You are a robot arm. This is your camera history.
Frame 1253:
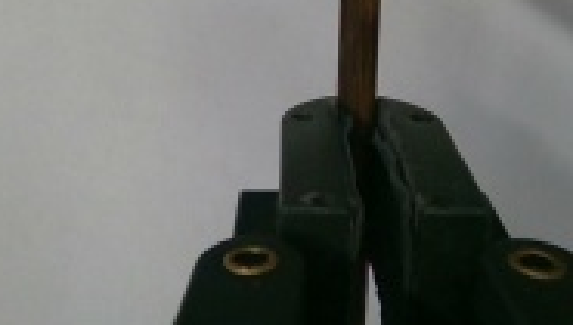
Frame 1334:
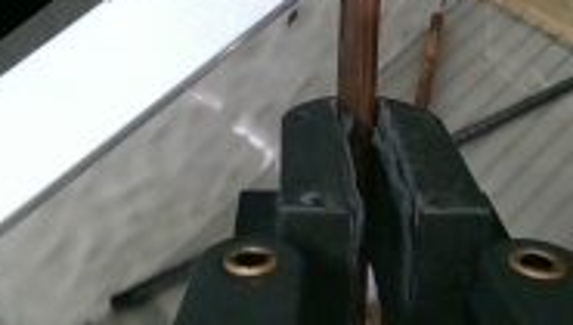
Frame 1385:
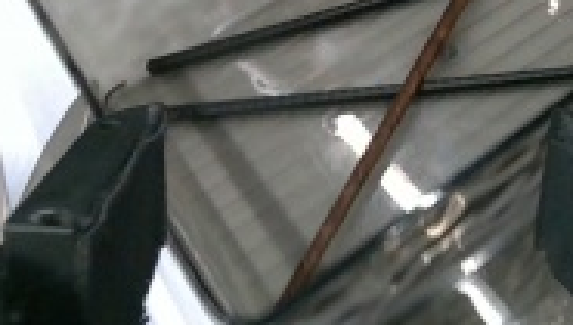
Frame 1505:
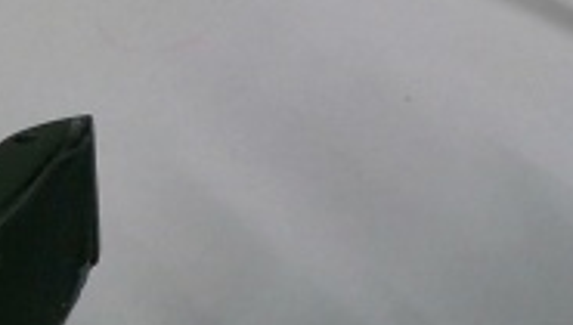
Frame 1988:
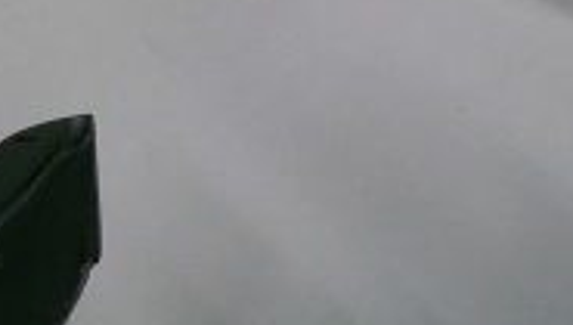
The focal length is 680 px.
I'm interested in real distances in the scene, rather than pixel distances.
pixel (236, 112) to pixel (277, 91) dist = 1.2 centimetres
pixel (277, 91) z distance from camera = 17.4 centimetres
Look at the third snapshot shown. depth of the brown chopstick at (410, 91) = 25.9 centimetres
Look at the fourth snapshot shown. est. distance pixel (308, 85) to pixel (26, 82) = 7.7 centimetres
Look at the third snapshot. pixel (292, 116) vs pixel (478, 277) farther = pixel (292, 116)
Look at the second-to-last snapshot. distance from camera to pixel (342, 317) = 13.6 centimetres
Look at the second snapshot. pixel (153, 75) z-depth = 34.0 centimetres
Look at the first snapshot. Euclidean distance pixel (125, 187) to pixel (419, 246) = 11.4 centimetres
